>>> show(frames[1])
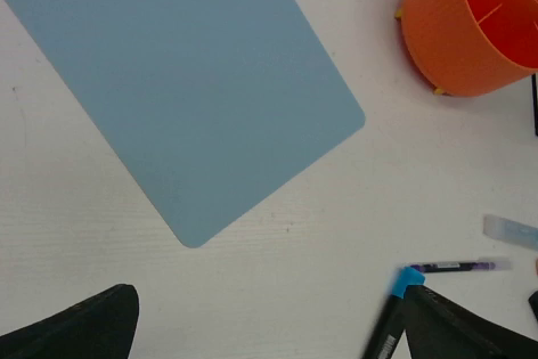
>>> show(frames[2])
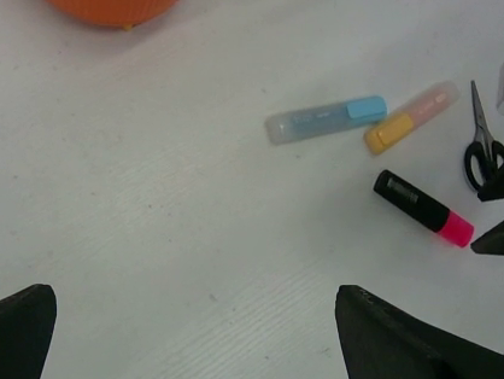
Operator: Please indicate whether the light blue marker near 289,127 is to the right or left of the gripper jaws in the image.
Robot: right
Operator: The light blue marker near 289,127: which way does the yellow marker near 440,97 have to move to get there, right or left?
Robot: left
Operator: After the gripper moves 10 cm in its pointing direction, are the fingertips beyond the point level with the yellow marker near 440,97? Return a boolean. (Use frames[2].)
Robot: False
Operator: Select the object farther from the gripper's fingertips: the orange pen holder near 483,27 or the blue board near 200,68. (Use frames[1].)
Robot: orange pen holder
